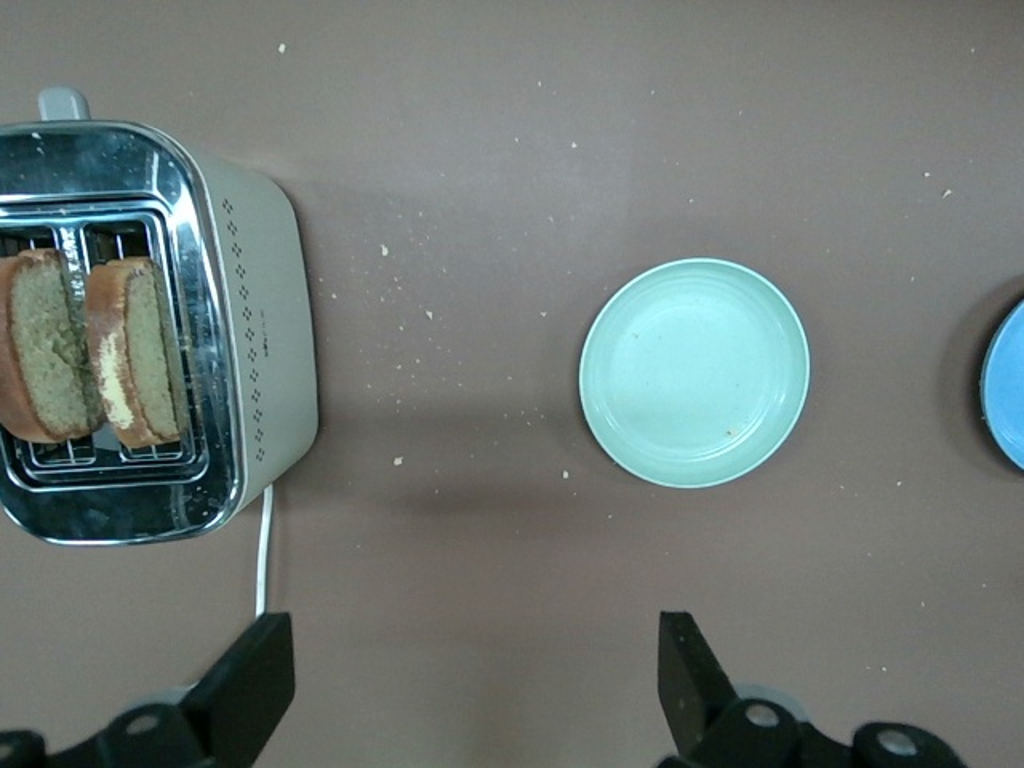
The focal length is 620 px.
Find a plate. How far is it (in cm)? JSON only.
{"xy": [695, 364], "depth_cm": 54.3}
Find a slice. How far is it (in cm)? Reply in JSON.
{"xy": [122, 288], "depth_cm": 31.2}
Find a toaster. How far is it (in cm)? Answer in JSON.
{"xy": [101, 191], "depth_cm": 33.9}
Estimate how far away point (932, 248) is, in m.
0.53
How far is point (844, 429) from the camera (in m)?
0.56
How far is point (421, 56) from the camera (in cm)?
49.9
